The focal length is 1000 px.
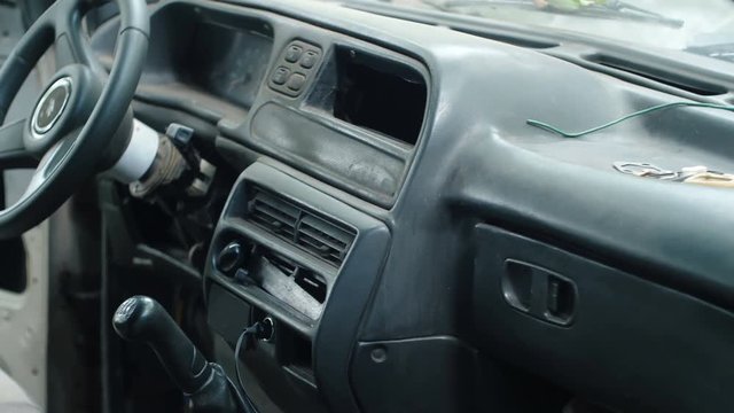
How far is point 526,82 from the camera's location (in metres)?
1.43

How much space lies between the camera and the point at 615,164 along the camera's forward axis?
126 cm

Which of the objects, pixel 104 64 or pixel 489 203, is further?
pixel 104 64

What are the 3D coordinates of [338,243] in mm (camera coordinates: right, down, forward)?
(-39, 51, 1378)

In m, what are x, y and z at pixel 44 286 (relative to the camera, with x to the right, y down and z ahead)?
(-0.69, 0.17, 2.14)

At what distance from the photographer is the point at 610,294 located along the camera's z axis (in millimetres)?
1176

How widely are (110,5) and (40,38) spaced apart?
53 cm

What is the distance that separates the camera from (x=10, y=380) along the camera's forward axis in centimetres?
160

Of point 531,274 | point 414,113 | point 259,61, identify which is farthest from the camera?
point 259,61

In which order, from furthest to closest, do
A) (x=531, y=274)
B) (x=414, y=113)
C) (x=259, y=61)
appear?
(x=259, y=61), (x=414, y=113), (x=531, y=274)

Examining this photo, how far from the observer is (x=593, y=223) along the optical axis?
3.87 feet

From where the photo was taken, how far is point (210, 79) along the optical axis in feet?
6.62

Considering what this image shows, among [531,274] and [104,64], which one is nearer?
[531,274]

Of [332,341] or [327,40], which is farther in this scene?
[327,40]

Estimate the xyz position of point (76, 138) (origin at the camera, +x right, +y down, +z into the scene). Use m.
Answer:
(-0.42, -0.10, 1.44)

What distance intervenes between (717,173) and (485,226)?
0.96 ft

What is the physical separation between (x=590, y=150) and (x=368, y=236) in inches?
12.4

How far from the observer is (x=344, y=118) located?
5.32 feet

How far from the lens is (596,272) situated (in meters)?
1.19

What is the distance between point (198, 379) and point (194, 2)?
0.90 m

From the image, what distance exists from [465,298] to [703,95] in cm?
49

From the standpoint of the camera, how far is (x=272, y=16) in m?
1.75

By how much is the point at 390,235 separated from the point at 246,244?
32cm
